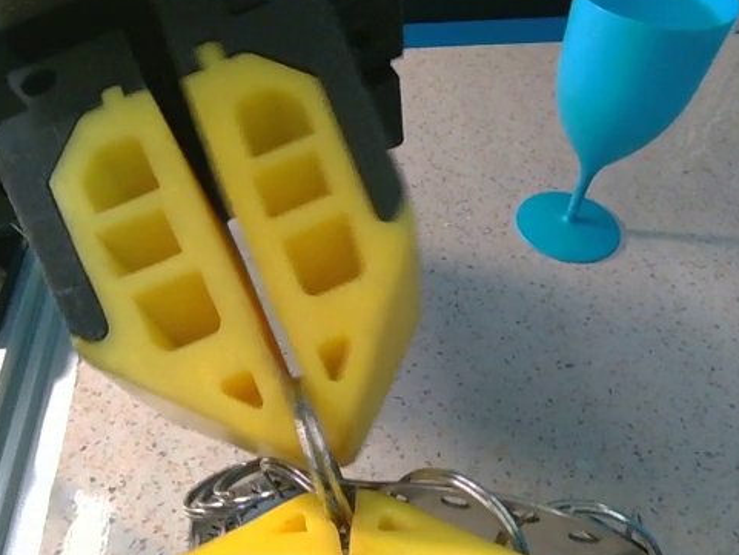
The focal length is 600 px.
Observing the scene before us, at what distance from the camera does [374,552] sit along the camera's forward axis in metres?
0.070

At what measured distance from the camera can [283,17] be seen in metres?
0.099

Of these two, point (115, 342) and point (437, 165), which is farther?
point (437, 165)

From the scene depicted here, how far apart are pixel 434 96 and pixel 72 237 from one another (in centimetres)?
51.4

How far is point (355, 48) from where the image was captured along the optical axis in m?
0.135

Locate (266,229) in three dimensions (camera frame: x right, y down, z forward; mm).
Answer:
(-16, -7, 90)

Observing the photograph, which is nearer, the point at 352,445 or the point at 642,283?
the point at 352,445

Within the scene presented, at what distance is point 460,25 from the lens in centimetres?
68.0

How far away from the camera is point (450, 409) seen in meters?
0.343

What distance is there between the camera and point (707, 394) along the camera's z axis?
0.357 metres

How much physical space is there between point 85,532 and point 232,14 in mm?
277

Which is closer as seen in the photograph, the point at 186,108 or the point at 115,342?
the point at 115,342

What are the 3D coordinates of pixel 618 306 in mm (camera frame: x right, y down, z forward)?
(162, 19, 399)

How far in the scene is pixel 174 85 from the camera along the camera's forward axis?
0.114 metres

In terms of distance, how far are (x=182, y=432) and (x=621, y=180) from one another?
381mm

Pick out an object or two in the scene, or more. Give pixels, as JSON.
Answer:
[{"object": "flat holed metal plate", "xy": [583, 545]}]

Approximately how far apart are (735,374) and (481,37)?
44.2cm

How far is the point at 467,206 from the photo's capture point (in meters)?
0.461
